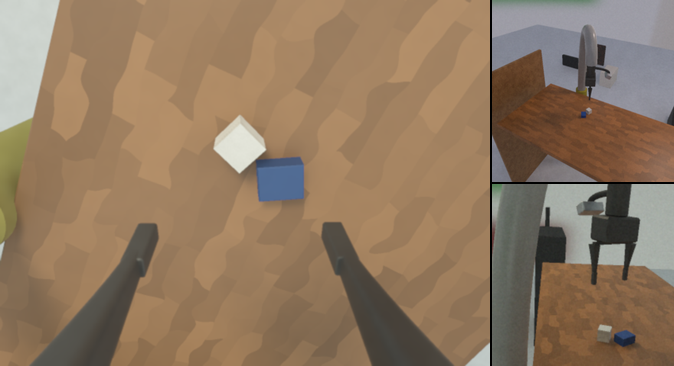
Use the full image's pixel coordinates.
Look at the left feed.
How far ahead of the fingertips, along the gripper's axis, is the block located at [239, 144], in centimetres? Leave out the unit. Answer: 11.4
